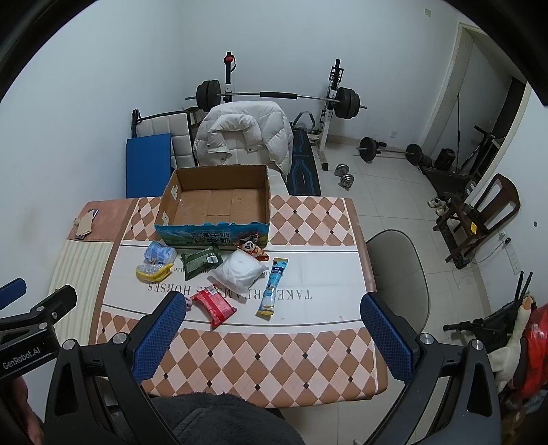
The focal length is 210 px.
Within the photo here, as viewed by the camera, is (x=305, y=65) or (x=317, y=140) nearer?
(x=305, y=65)

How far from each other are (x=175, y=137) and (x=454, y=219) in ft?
9.685

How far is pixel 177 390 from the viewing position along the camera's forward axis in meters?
0.439

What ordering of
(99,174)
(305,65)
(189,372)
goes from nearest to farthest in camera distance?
(189,372) < (99,174) < (305,65)

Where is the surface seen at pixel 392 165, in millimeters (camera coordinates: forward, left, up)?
(2347, -1562, 867)

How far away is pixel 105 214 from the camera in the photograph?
775mm

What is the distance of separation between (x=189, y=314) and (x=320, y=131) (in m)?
2.368

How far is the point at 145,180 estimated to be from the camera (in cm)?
117.6

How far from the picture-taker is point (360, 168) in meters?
2.228

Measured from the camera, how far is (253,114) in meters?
1.180

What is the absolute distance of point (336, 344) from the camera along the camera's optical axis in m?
0.551

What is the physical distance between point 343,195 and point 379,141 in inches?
49.93

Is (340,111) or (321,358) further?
(340,111)

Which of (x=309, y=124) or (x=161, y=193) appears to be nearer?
(x=161, y=193)

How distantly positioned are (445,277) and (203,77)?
321.3 centimetres

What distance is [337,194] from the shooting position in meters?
1.955

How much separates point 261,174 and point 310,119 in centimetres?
186.0

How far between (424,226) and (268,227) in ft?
6.486

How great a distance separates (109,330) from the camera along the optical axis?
49.9 cm

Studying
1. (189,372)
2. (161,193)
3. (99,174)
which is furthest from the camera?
(161,193)

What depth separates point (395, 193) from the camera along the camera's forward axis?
2.035m

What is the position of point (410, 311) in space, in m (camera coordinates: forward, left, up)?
(0.652, -0.536, -0.313)

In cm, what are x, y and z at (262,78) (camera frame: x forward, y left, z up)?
(184.0, 11.6, 164.4)

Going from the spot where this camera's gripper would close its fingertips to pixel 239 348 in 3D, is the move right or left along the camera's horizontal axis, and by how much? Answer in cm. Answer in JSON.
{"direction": "left", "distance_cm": 9.6}

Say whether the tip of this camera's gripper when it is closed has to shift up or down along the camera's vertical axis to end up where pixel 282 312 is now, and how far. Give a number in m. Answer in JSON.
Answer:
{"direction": "down", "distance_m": 0.207}

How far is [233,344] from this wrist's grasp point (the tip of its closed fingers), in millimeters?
518

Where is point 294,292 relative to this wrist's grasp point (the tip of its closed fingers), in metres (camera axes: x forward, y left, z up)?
(0.514, -0.065, -0.155)
